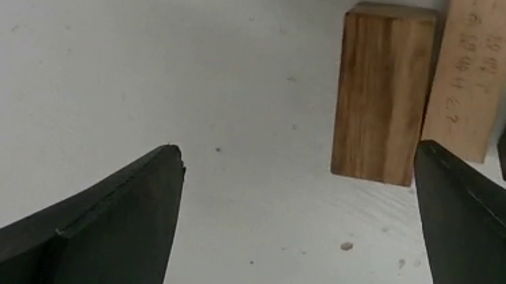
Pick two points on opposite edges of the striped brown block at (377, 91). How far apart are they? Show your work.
True span ≈ 2.9 cm
Edges: (338, 86), (425, 98)
Span in the image = √((425 - 338)² + (98 - 86)²) = 88 px
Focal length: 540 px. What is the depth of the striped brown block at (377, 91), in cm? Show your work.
Distance = focal length · true span / span in the image = 540 · 2.9 / 88 = 17.8 cm
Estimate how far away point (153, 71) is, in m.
0.232
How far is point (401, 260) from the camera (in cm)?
23.0
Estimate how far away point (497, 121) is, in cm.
20.2
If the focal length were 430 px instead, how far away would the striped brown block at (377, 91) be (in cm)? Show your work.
Distance = focal length · true span / span in the image = 430 · 2.9 / 88 = 14.2 cm
